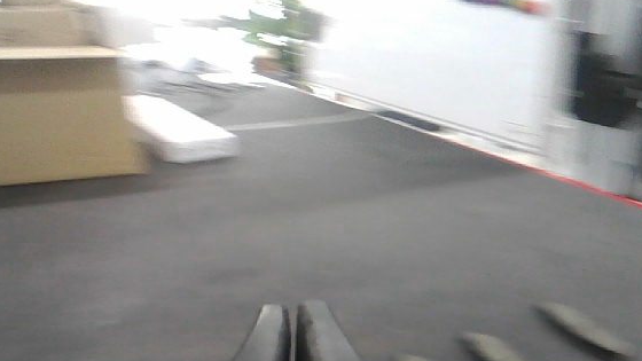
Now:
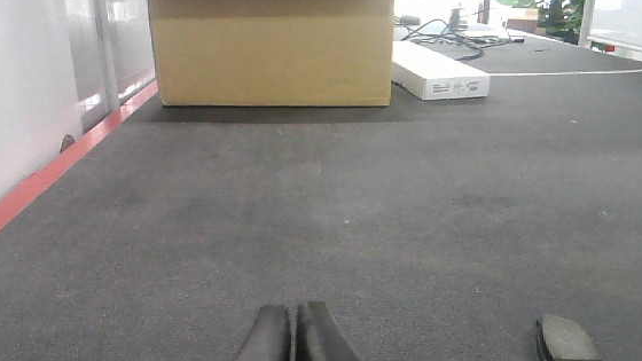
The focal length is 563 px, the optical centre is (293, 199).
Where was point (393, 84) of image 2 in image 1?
[143, 148]
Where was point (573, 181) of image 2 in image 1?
[307, 242]
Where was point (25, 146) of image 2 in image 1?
out of view
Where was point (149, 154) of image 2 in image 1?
out of view
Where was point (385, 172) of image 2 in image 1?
[144, 254]
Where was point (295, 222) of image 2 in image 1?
[52, 333]
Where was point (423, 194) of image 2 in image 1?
[182, 275]
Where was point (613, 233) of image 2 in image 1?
[338, 291]
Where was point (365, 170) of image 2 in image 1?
[123, 254]
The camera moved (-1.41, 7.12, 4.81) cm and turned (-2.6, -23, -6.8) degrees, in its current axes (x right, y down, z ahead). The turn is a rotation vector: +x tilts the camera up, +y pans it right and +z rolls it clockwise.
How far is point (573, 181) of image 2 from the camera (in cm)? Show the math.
Match in image 1: (307, 242)
Lens distortion: small
Without the rotation = (307, 242) rotated by (2.6, 23, 6.8) degrees = (543, 235)
Shift in y = 235 - 181 = 54 px
Pixels from centre = 235 - 199 = 36 px
Depth = (focal length * move down - pixels from centre * move ahead) / shift = (563 * 7.12 - 36 * 4.81) / 54 = (4008.56 - 173.16) / 54 = 3835.4 / 54 = 71.0 cm
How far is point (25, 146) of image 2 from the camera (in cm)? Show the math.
Match in image 1: out of view, so can't triangulate
Depth: about 79.5 cm
